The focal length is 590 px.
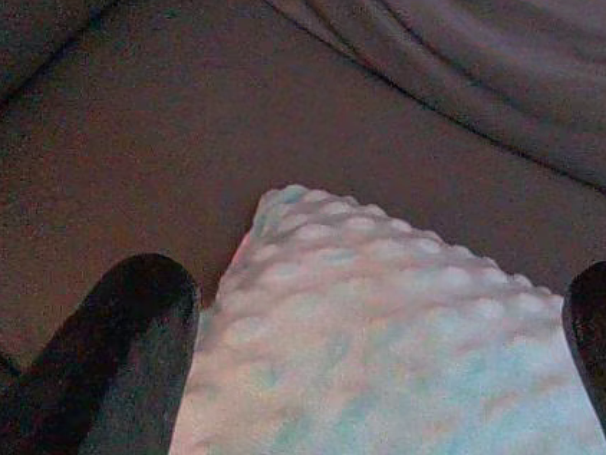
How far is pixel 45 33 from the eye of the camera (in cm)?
26.2

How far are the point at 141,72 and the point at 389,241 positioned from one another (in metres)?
0.156

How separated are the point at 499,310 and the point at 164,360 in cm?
14.9

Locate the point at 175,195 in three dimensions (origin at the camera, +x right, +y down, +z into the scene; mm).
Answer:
(-56, -14, 267)

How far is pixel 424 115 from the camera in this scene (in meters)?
0.356

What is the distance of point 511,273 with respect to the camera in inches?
12.67

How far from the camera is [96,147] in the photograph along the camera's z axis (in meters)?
0.266

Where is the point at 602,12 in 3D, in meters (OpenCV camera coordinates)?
(0.165, -0.119, 0.312)

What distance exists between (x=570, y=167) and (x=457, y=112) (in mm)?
85

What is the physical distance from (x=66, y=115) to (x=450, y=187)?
20.4cm

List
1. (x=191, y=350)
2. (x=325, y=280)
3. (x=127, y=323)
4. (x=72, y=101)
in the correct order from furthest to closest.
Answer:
(x=72, y=101), (x=325, y=280), (x=191, y=350), (x=127, y=323)

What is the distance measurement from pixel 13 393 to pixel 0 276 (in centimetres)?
18.2

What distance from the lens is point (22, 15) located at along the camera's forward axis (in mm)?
240

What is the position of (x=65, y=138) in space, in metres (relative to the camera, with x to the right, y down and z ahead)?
(-0.103, -0.039, 0.264)

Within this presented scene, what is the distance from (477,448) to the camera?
0.171 m

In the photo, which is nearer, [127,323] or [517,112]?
[127,323]

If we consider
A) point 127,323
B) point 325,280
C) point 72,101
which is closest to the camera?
point 127,323

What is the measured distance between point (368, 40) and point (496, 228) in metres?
0.133

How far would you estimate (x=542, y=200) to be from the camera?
0.357 meters

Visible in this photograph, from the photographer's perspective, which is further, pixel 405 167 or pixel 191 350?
pixel 405 167

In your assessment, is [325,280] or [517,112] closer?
[325,280]

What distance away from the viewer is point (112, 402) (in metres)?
0.068

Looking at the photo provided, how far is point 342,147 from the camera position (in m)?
0.320
